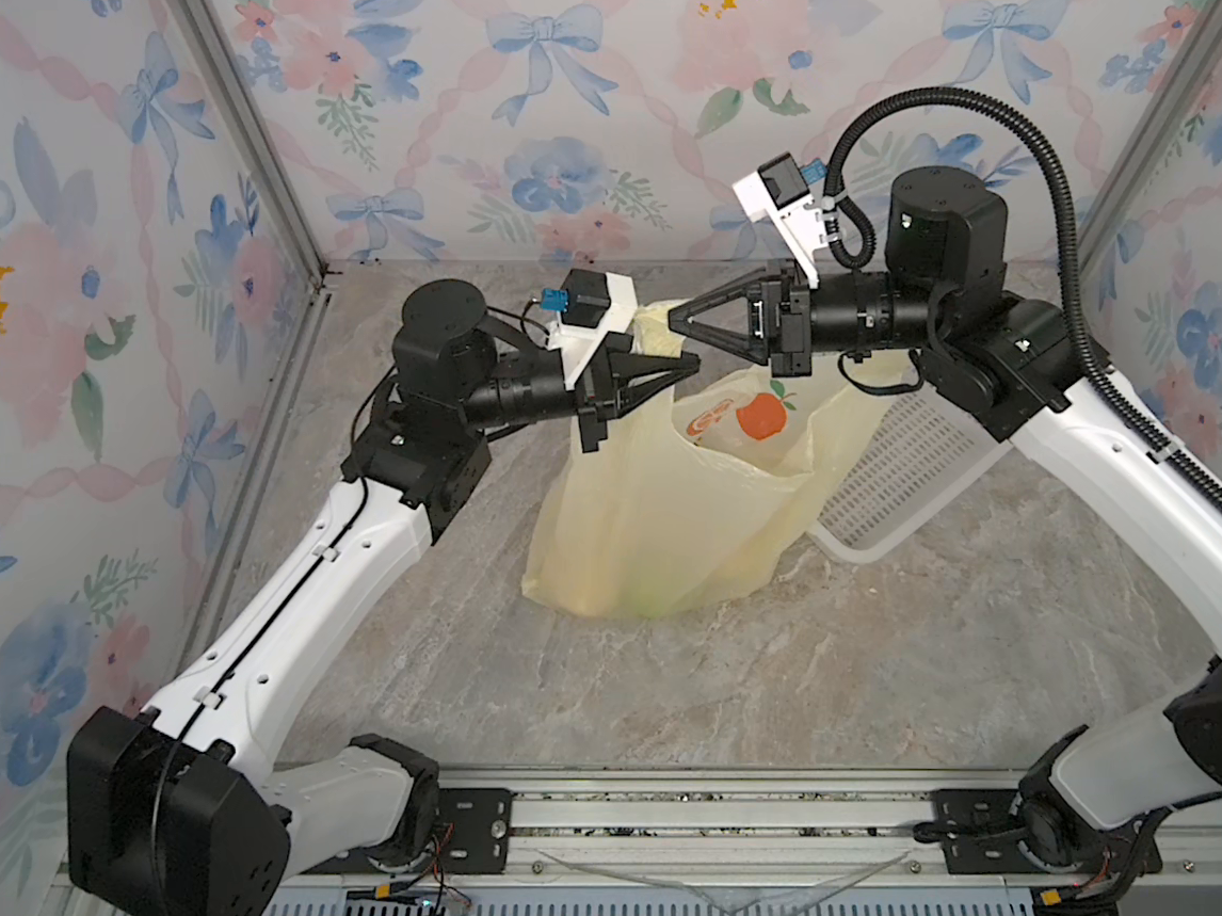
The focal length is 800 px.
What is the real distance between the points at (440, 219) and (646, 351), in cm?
70.4
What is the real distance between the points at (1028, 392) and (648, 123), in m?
0.732
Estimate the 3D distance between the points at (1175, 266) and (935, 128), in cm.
36.1
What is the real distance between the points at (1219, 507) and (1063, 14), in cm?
73.7
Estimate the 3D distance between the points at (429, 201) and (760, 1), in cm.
55.0
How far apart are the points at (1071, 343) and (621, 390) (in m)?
0.313
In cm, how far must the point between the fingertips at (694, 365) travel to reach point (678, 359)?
1.9
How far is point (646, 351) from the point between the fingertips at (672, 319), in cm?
3.5
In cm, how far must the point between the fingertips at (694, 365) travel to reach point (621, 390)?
6.3
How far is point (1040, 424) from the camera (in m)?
0.483
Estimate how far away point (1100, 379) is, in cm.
47.0
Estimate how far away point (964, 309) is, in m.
0.514
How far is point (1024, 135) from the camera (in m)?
0.438
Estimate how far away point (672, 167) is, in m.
1.141
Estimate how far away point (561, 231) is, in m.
1.228
